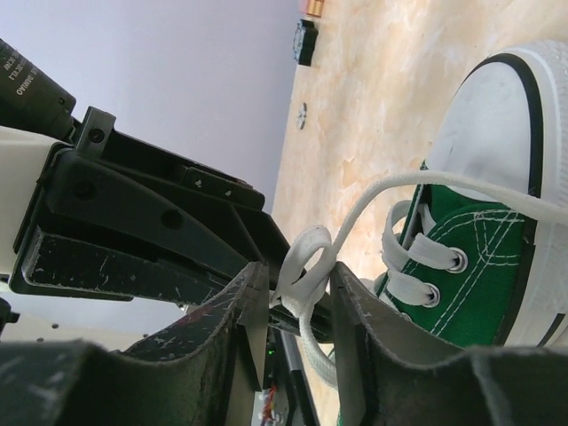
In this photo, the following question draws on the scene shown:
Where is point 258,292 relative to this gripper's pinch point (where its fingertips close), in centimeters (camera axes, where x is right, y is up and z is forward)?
(-1.3, -0.3, -3.1)

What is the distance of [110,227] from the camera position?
149mm

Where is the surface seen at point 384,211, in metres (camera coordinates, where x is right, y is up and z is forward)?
(0.078, 0.001, 0.293)

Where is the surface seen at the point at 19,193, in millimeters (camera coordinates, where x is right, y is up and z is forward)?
(-100, 8, 151)

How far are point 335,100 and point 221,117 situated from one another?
1.069ft

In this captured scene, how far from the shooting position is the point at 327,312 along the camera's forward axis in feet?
0.507

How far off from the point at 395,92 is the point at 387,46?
0.156 ft

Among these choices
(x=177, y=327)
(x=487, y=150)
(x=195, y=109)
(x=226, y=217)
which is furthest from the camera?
(x=195, y=109)

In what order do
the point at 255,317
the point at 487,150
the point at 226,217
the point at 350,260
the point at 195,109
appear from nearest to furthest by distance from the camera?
the point at 255,317
the point at 487,150
the point at 226,217
the point at 350,260
the point at 195,109

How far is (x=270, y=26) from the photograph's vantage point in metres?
0.654

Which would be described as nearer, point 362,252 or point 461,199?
point 461,199

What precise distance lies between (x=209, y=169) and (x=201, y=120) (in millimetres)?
541

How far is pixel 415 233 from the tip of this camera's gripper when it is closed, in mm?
56

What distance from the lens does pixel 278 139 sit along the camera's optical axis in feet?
2.414

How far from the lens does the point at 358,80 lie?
0.365 m

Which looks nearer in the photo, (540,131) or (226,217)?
(540,131)

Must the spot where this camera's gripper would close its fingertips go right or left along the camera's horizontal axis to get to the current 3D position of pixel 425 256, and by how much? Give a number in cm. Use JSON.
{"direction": "right", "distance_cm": 4.8}

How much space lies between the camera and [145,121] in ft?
2.264

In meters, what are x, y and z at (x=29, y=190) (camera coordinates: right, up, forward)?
(-0.097, 0.009, 0.152)

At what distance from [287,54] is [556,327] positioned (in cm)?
63.8

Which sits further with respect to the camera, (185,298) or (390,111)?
(390,111)

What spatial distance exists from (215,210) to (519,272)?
128 millimetres

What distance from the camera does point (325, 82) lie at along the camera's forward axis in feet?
1.550

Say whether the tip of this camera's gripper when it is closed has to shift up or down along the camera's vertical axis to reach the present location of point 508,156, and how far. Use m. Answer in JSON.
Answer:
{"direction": "up", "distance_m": 0.040}

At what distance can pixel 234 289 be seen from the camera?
0.361 ft

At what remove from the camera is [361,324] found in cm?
8.5

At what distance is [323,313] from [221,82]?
60.5cm
